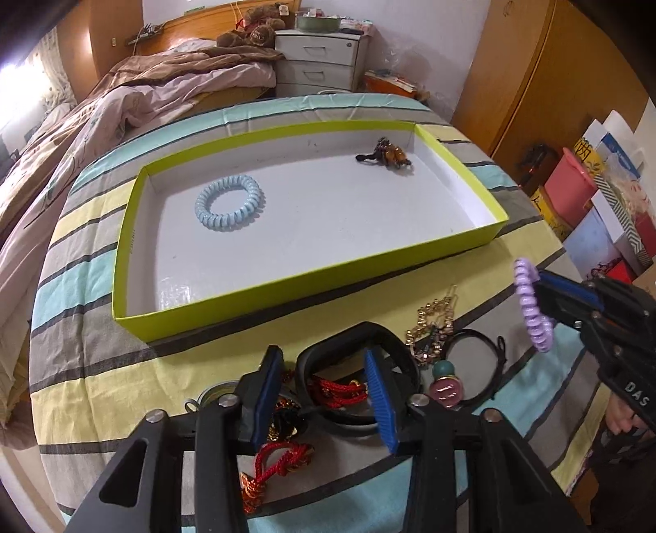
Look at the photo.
how far behind the spot at (445,252), depth-wise, is the spot at (265,115)?
Answer: 9.7 cm
How far away does the spot at (269,123) sit from the point where this was shot?
Answer: 25.2 cm
Which is farther away in this picture, the spot at (257,119) or the spot at (167,328)?
Answer: The spot at (257,119)
More than 20 cm between the camera and the spot at (409,413)?
Answer: No
